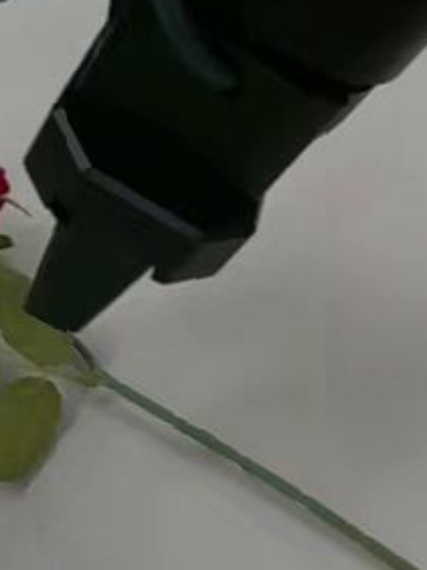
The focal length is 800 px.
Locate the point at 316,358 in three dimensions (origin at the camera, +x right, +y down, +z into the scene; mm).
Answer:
(53, 38, 401)

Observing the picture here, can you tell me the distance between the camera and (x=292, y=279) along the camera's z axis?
427 mm

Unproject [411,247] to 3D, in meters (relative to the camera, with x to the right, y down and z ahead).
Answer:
(0.116, -0.022, 0.457)

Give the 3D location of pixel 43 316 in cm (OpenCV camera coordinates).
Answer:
(-5.6, 1.0, 27.1)

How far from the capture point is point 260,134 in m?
0.207

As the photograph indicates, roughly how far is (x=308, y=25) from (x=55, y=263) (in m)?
0.112

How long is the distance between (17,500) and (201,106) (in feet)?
0.664

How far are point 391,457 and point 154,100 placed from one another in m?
0.234

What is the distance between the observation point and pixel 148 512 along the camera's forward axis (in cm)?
34.1

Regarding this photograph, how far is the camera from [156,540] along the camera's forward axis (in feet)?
1.095

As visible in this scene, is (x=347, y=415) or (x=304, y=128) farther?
(x=347, y=415)

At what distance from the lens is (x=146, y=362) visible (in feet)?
1.255

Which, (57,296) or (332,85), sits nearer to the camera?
(332,85)

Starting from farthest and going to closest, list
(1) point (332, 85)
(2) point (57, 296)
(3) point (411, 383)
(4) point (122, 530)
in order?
(3) point (411, 383) → (4) point (122, 530) → (2) point (57, 296) → (1) point (332, 85)

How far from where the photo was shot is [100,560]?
1.069 feet

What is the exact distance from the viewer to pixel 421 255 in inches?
17.92

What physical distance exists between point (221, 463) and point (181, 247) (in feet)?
0.551

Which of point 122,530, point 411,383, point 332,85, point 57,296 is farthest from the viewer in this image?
point 411,383

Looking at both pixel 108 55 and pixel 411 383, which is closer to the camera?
pixel 108 55

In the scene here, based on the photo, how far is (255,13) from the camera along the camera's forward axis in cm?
18.1

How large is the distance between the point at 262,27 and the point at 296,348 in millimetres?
239

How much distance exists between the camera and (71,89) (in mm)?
219

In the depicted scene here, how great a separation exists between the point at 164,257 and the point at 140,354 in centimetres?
16.6
